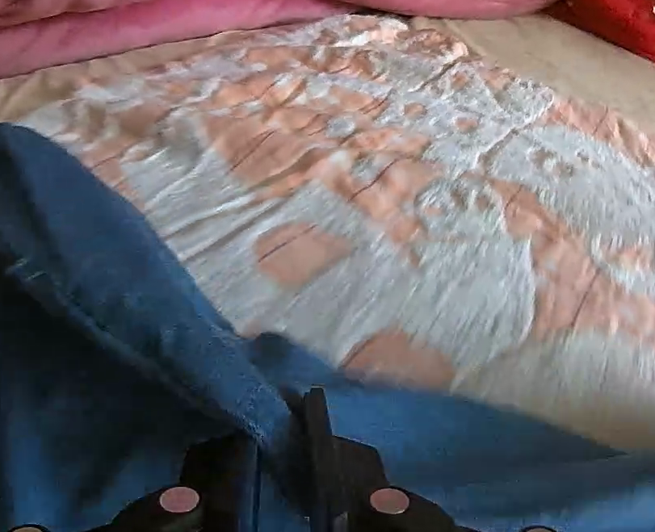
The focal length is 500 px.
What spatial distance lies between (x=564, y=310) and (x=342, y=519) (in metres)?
0.251

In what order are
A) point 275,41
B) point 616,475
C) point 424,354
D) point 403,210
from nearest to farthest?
point 616,475
point 424,354
point 403,210
point 275,41

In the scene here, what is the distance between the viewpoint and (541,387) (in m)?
0.239

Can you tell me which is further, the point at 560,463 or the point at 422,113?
the point at 422,113

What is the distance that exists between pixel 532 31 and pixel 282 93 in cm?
55.2

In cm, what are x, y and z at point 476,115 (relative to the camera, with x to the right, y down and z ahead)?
(13.9, -13.9, 43.1)

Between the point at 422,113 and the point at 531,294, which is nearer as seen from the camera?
the point at 531,294

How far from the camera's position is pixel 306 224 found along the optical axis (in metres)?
0.306

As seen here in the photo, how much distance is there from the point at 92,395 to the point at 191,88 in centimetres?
32.2

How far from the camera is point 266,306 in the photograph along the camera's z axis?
0.859 ft

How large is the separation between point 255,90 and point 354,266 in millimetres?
211

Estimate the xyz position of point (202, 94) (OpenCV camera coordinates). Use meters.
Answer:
(-0.107, -0.151, 0.405)

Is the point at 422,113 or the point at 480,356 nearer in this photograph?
the point at 480,356

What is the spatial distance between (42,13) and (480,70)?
44.3cm

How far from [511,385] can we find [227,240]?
0.598ft

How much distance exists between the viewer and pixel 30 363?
170mm

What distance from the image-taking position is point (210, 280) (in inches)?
10.71

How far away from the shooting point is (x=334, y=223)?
1.014ft

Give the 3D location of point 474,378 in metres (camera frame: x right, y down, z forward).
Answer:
(0.076, 0.056, 0.241)

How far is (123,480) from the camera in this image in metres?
0.152

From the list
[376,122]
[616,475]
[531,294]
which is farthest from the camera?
[376,122]

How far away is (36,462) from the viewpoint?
14.6 centimetres

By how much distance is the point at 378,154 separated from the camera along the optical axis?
1.165 feet
